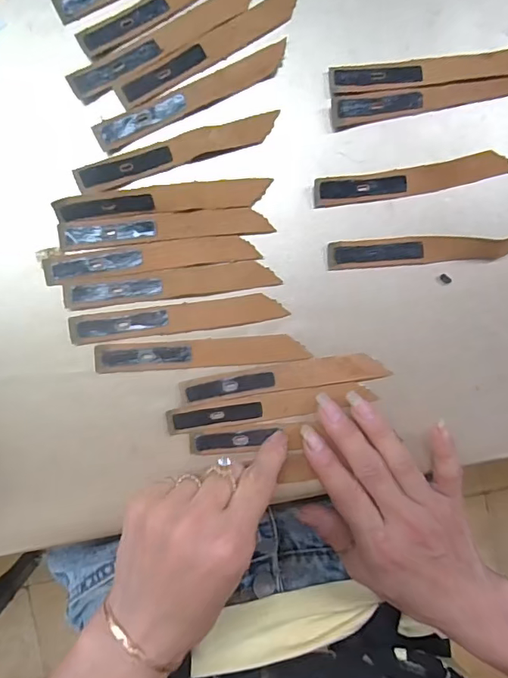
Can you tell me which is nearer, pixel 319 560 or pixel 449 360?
pixel 449 360

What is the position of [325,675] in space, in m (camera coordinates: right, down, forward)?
(0.042, 0.196, 0.291)

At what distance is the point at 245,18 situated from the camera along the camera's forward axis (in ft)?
0.912

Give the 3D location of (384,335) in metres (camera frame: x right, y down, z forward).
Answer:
(0.081, -0.003, 0.297)

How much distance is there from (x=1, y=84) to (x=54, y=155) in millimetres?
52

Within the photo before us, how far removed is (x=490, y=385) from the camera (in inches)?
11.78

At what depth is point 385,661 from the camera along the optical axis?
0.990ft

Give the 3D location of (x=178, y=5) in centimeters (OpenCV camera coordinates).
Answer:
(-4.5, -19.8, 27.4)

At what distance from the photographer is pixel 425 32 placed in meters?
0.283

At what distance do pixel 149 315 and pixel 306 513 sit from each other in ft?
0.529

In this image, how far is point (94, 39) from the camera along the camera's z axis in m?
0.272

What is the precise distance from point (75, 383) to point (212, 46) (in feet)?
0.715

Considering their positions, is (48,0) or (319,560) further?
(319,560)

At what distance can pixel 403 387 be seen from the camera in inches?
11.69

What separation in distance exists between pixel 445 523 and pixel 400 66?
0.911ft

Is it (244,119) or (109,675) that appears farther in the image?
(244,119)

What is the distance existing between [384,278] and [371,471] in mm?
116

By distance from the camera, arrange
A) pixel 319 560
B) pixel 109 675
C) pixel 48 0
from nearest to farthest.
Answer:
pixel 109 675 < pixel 48 0 < pixel 319 560

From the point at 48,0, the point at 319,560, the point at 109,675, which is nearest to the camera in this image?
the point at 109,675

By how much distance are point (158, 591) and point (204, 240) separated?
188 mm

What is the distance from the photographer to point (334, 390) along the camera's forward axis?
29.7 centimetres

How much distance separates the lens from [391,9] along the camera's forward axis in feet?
0.927

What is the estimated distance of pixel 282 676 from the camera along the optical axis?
29.1cm
